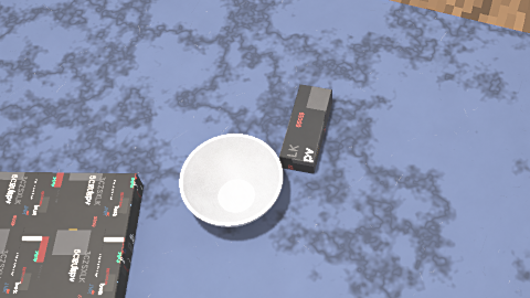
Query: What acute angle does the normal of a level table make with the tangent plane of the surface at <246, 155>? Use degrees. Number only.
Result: 37
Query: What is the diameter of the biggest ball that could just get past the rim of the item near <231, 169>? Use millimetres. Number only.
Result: 98
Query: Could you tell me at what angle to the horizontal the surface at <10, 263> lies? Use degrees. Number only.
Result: 0
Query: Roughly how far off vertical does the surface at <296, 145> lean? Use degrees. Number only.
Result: 90
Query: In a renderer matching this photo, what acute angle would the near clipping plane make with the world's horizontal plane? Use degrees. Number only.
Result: 30
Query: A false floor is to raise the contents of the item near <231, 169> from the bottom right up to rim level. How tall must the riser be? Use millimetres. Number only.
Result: 41
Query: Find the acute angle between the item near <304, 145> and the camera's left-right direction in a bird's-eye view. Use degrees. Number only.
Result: 75
